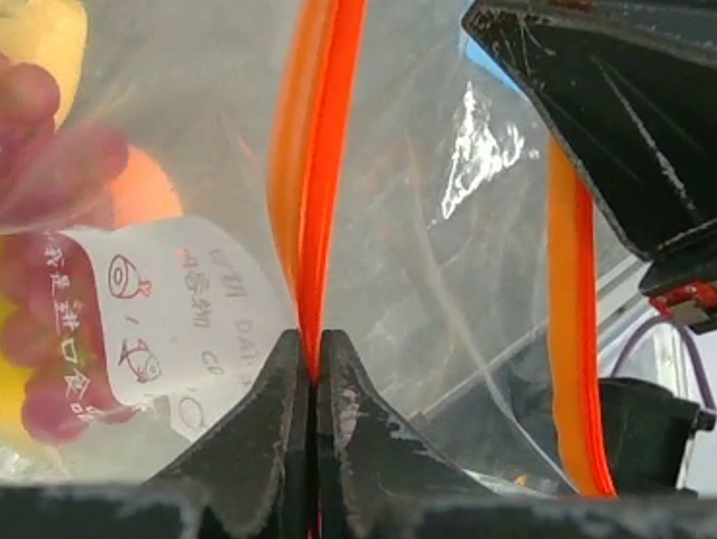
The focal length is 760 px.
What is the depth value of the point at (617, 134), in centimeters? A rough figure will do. approx. 19 cm
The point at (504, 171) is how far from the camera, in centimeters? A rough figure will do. approx. 53 cm
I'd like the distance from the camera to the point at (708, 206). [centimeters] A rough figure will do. approx. 18 cm
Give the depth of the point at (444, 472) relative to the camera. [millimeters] approx. 82 mm
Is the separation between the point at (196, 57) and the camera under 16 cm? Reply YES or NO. NO
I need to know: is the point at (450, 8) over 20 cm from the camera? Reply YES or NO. YES
